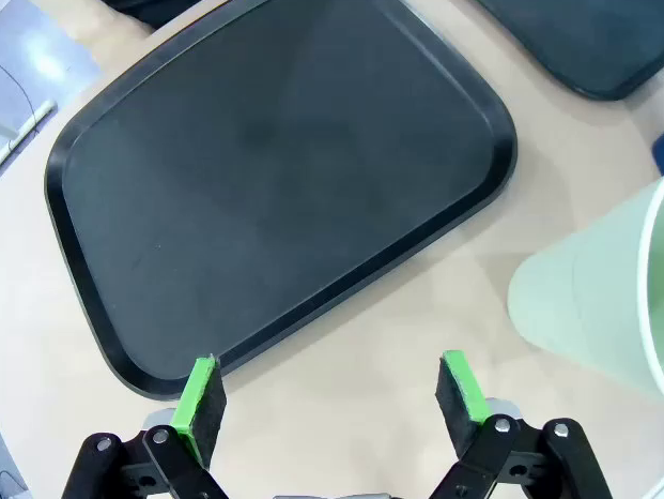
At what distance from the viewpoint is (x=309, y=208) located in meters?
0.260

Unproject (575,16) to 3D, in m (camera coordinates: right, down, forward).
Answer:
(0.226, -0.217, 0.261)

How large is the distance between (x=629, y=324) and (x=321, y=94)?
247 millimetres

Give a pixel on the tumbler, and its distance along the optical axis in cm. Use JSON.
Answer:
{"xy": [599, 316], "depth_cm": 11.2}

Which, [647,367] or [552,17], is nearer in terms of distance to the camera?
[647,367]

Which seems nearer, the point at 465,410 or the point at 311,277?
the point at 465,410

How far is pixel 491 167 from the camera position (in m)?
0.250

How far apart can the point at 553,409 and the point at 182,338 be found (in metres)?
0.269

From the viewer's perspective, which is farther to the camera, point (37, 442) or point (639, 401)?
point (37, 442)

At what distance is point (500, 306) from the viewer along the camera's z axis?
0.790ft

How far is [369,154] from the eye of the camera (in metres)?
0.261

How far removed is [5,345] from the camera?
27.8cm

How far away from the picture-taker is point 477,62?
266 mm

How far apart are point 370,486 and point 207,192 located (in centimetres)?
23.9

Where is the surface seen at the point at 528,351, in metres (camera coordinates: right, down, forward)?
(0.134, 0.069, 0.234)

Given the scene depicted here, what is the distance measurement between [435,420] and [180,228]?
0.224 m

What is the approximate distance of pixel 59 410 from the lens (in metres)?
0.263

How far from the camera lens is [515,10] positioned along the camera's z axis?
267 mm
